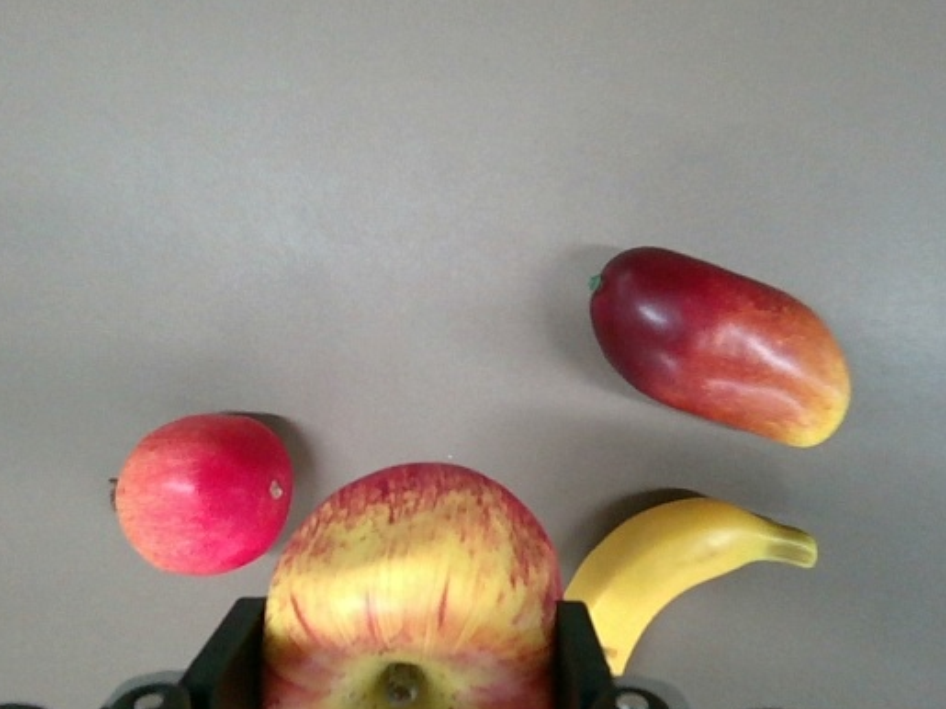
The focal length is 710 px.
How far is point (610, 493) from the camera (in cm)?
35.9
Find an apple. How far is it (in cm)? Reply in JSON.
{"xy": [417, 588], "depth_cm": 13.2}
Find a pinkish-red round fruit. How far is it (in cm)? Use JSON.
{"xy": [204, 483], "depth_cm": 30.6}
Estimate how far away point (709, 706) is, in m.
0.370
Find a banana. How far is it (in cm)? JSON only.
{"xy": [678, 544], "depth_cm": 32.5}
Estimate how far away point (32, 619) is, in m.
0.400
